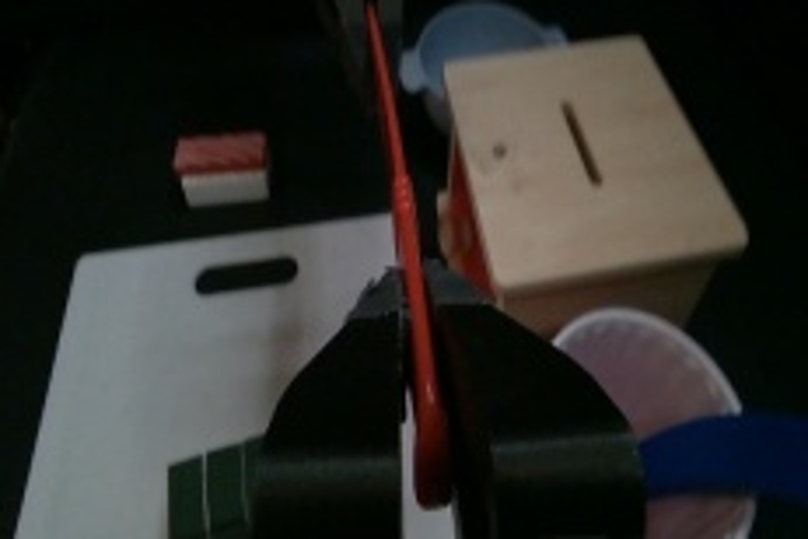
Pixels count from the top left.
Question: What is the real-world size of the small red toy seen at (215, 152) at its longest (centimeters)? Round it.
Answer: 7 centimeters

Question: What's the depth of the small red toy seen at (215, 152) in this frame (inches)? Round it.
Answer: 17 inches

